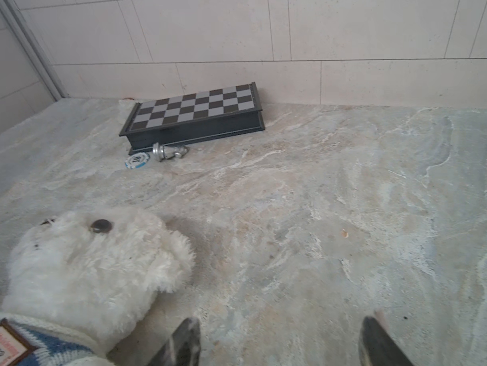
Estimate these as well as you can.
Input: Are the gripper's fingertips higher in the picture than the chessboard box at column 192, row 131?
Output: No.
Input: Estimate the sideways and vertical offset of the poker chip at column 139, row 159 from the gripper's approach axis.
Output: It's 8.9 inches left and 3.7 inches down in the gripper's frame.
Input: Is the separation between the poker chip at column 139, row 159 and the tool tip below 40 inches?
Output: Yes
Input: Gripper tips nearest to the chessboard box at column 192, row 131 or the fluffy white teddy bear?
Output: The closer one is the fluffy white teddy bear.
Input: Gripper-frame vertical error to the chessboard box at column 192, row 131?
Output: It's 2.3 inches down.
